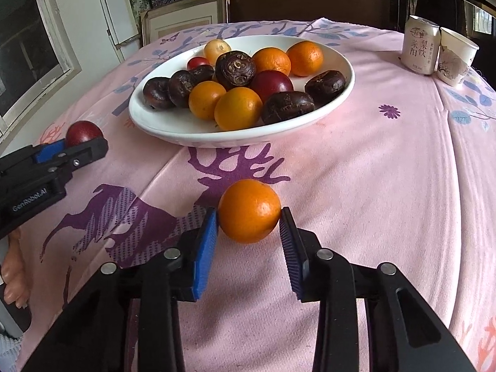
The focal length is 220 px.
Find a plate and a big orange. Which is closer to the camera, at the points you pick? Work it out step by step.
Plate: at (176, 126), depth ≈ 20.8 cm
Big orange: at (248, 211), depth ≈ 11.0 cm
Comparison: 11.0 < 20.8
Closer: big orange
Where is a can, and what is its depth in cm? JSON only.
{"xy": [413, 54], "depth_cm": 23.6}
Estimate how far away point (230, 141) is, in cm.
14.9
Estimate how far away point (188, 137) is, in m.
0.15
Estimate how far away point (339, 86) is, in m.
0.17
